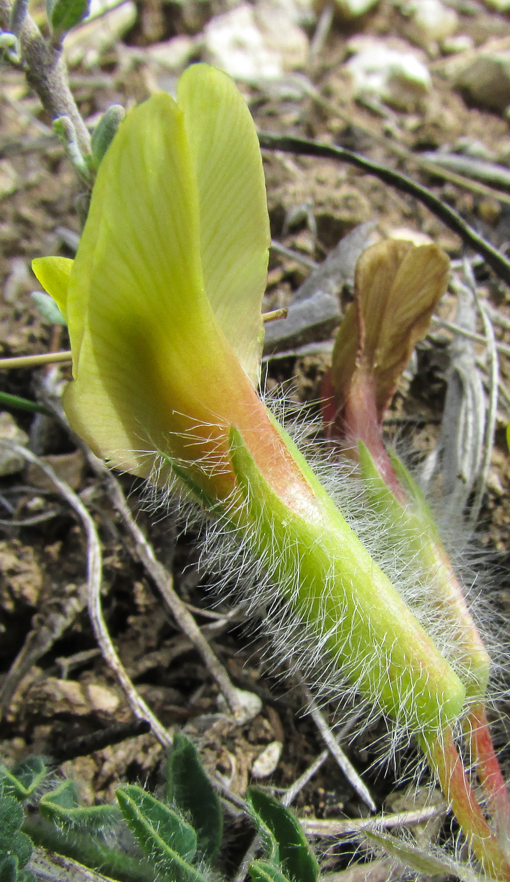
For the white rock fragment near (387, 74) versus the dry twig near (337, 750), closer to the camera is the dry twig.
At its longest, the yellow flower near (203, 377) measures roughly one inch.
